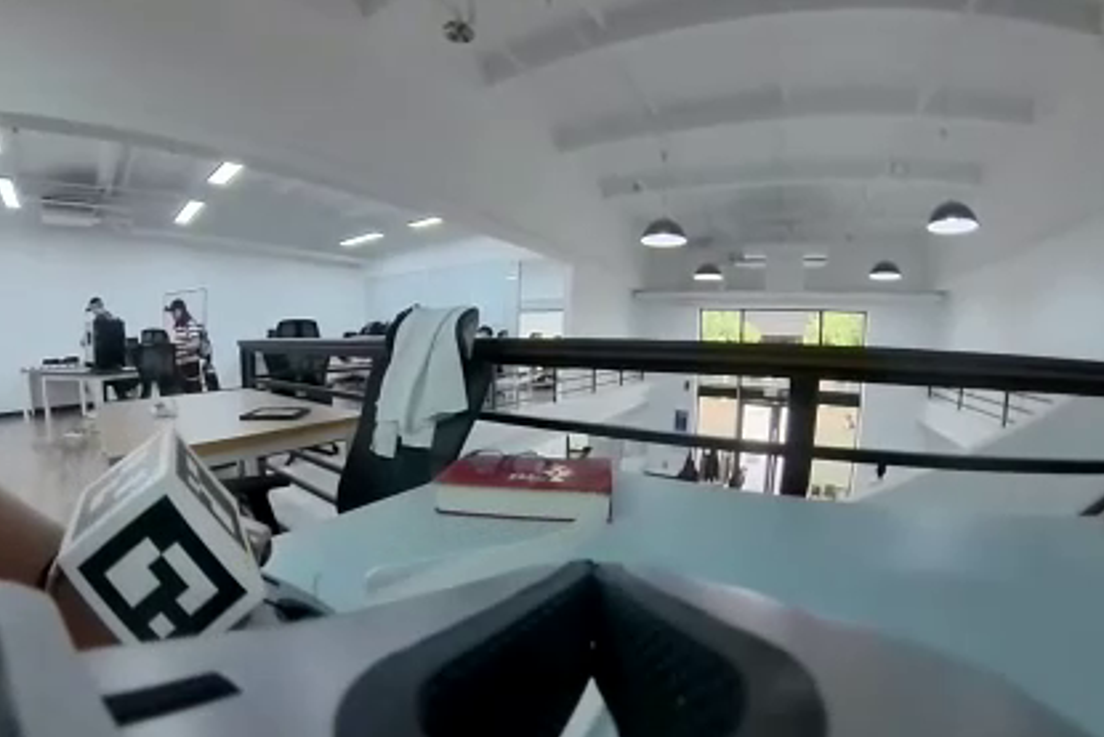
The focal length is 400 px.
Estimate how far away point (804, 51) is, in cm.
293.1
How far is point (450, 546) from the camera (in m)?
0.48
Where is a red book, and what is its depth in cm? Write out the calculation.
Position in the image: (528, 480)
Edges: (434, 484), (610, 492)
Apparent size = √((610 − 434)² + (492 − 484)²) = 176 px
Actual size ≈ 27.0 cm
Depth = focal length × actual size ÷ apparent size = 400 × 27.0 ÷ 176 = 61.4 cm
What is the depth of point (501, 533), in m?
0.53
